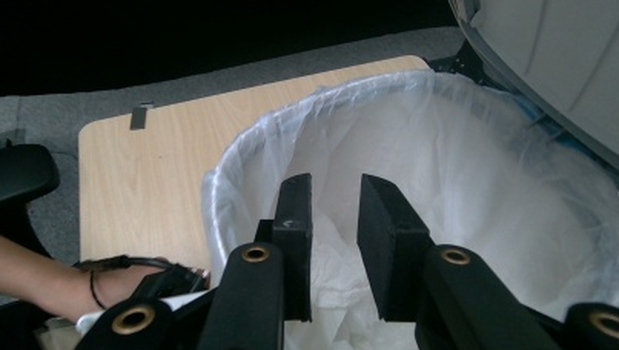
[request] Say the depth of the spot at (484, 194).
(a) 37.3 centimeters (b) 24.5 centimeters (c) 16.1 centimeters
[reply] (b) 24.5 centimeters
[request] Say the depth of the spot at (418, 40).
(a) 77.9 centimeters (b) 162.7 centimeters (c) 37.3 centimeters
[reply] (b) 162.7 centimeters
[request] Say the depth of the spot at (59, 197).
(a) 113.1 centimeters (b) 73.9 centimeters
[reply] (a) 113.1 centimeters
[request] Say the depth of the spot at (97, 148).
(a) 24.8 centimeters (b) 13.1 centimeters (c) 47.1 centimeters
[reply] (c) 47.1 centimeters
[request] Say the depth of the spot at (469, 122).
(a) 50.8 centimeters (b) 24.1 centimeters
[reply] (b) 24.1 centimeters
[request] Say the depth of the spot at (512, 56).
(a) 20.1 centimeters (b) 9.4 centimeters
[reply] (a) 20.1 centimeters
